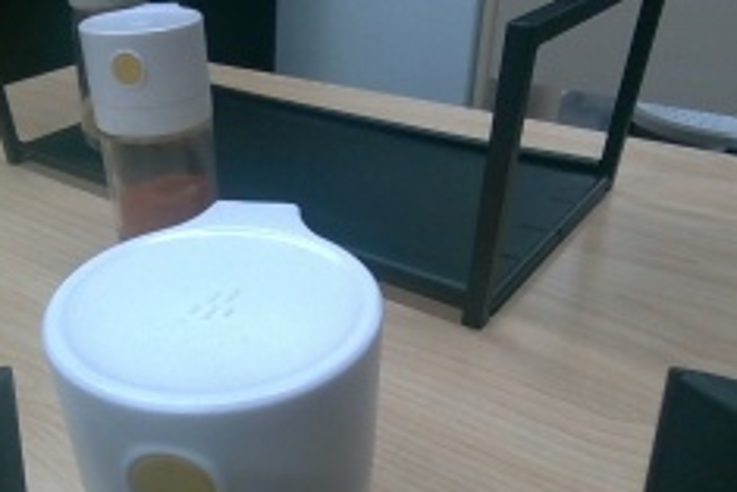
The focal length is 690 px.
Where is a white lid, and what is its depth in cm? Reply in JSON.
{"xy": [145, 48], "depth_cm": 32.4}
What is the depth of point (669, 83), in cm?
149.5
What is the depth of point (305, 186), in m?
0.476
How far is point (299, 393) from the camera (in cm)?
10.6
